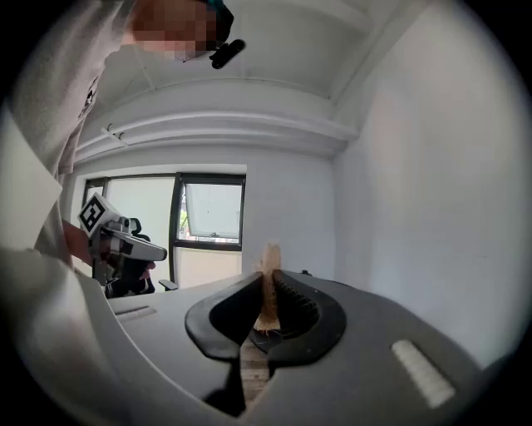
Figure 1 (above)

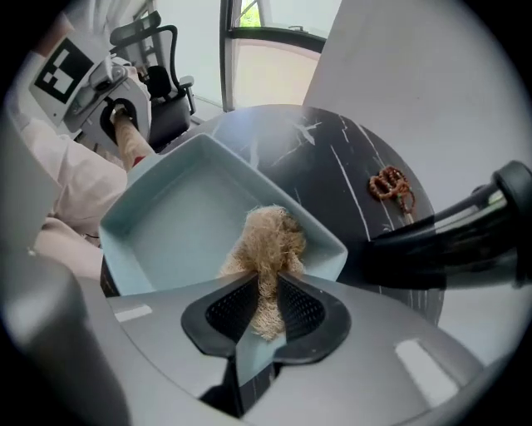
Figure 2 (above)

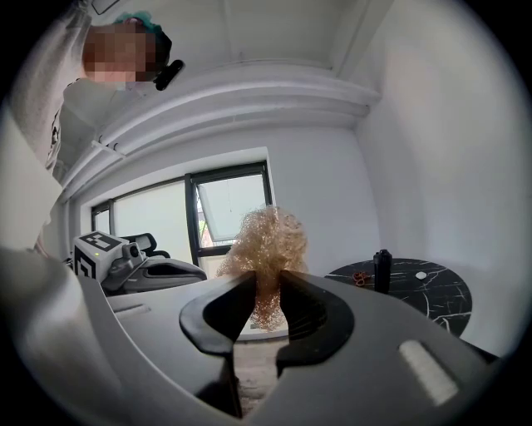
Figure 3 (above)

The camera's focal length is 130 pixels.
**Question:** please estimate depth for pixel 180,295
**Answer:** 0.05m.

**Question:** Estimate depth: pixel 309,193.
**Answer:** 1.05m.

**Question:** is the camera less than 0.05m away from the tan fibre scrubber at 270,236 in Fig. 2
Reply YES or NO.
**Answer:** NO.

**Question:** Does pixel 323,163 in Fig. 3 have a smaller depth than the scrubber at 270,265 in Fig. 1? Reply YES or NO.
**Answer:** NO.

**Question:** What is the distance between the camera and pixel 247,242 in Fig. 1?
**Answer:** 1.21m.

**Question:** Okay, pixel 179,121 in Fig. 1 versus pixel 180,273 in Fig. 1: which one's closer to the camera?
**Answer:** Pixel 179,121 in Fig. 1.

